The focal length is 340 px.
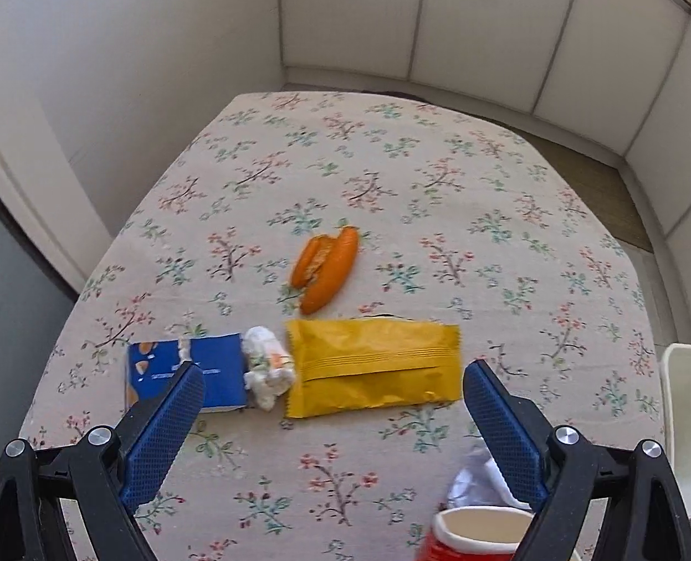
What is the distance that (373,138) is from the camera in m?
0.388

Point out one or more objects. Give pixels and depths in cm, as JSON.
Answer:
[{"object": "yellow wrapper", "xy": [373, 368], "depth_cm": 23.3}, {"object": "blue packet", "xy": [222, 371], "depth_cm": 22.3}, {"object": "desk", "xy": [391, 177], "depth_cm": 35.5}]

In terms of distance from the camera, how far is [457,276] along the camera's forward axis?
11.83 inches

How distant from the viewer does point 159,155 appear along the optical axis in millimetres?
514

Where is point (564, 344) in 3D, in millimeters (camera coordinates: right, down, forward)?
(204, 60, 267)

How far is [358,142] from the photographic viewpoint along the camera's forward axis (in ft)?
1.254

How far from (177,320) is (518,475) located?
0.864ft

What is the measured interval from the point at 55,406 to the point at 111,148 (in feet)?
1.229

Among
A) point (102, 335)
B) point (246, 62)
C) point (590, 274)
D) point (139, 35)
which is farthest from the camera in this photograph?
point (246, 62)

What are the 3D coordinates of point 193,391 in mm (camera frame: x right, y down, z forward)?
(-47, 35, 96)

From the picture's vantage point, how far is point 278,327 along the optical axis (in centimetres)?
26.3

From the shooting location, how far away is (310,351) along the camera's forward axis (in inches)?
9.60

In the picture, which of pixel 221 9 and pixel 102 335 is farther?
pixel 221 9

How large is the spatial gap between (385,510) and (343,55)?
105.5 centimetres

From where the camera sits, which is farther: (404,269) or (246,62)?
(246,62)

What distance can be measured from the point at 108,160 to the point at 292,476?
482 millimetres

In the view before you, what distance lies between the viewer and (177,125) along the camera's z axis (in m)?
0.535

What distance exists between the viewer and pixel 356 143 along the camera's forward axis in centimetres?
38.1
